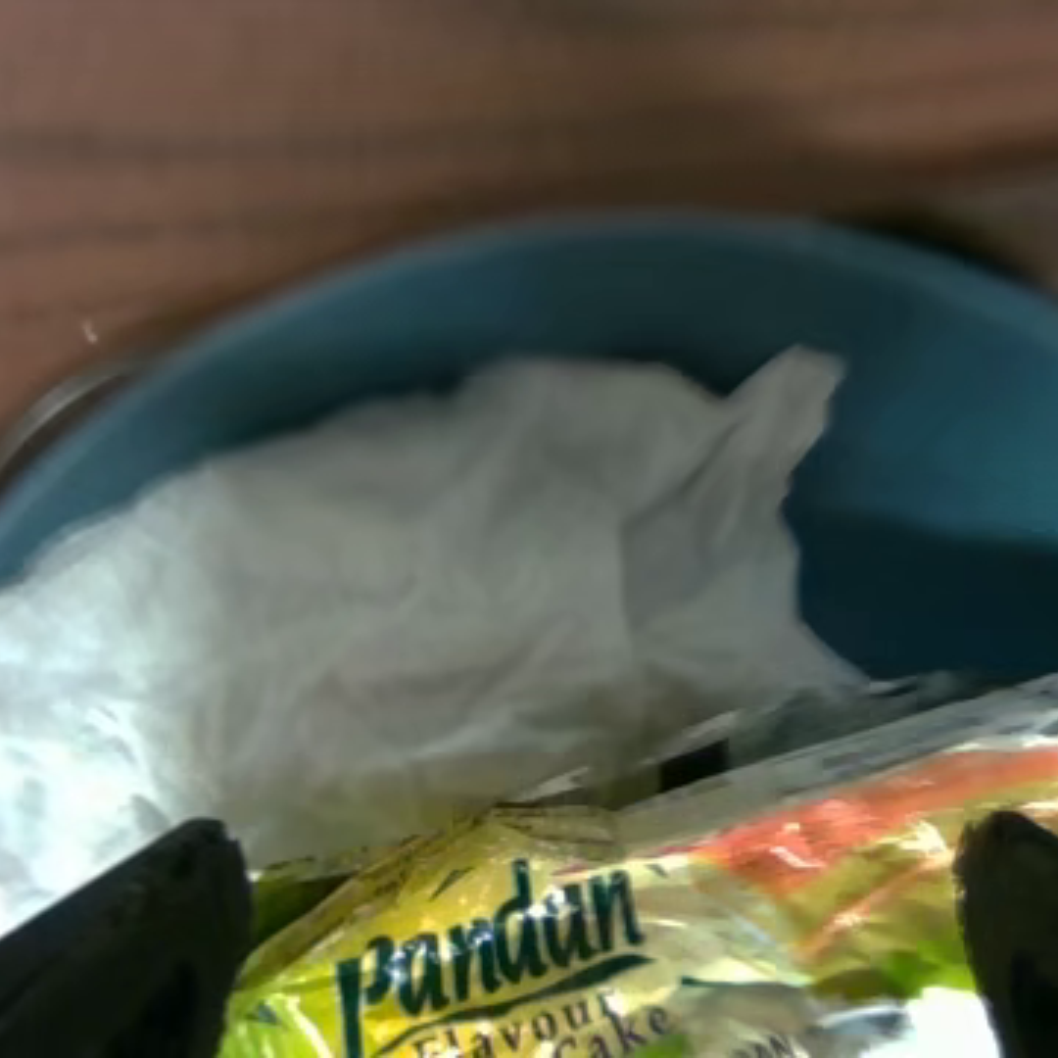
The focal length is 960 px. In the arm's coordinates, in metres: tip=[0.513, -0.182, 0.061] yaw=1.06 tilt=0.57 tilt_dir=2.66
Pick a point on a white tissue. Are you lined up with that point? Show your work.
White tissue: pixel (433, 601)
Where the gripper would land: (590, 821)
Offset right in the picture ≈ -0.019 m
Offset up in the picture ≈ 0.028 m
Picture right, in the arm's axes = (cos(yaw), sin(yaw)) = (cos(1.06), sin(1.06)) = (0.489, 0.872)
Picture up, in the arm's axes = (-sin(yaw), cos(yaw)) = (-0.872, 0.489)
Move = offset right × picture right + offset up × picture up = -0.019 × (0.489, 0.872) + 0.028 × (-0.872, 0.489) = (-0.034, -0.003) m
New position = tip + move = (0.513, -0.182) + (-0.034, -0.003) = (0.479, -0.185) m
Length of the move = √((-0.034)² + (-0.003)²) = 0.034 m
Lined up (within 0.02 m)? 0.034 ≥ 0.02, so no
